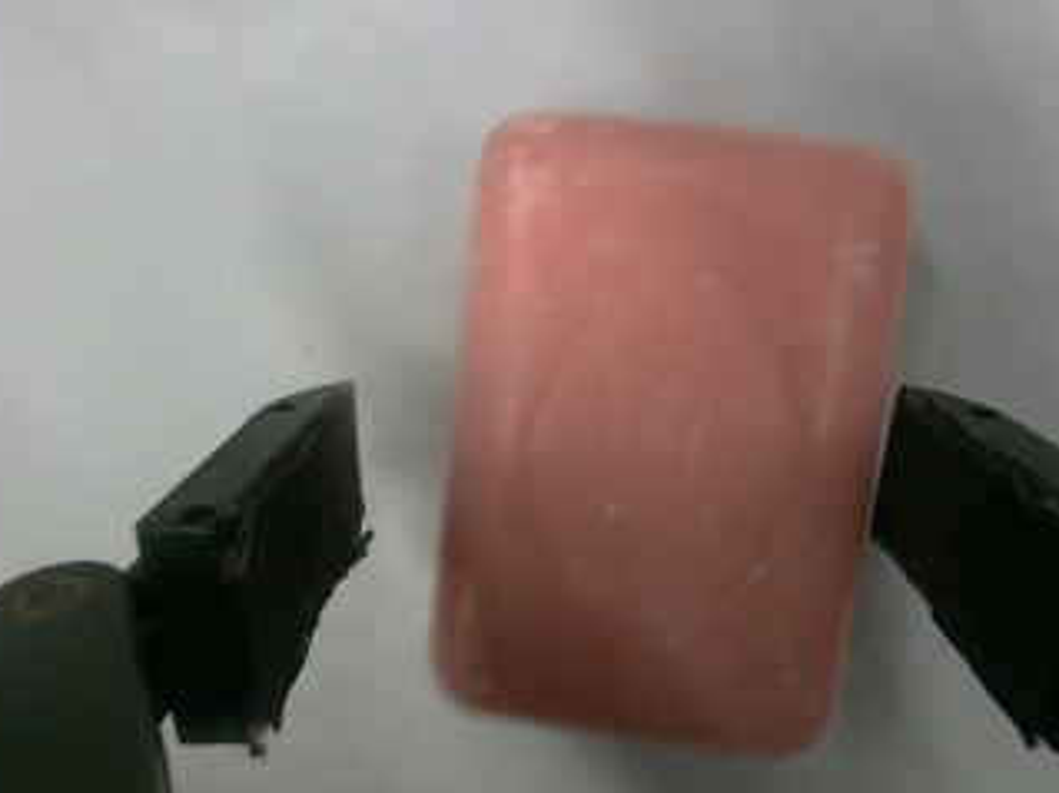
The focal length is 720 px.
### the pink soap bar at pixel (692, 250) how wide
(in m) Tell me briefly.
In reality, the pink soap bar at pixel (692, 250) is 0.05 m wide.

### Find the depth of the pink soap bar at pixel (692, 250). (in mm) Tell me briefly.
From the lens, the pink soap bar at pixel (692, 250) is about 85 mm away.

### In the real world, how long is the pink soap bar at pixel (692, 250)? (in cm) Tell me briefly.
The estimate for the length of the pink soap bar at pixel (692, 250) is 8 cm.

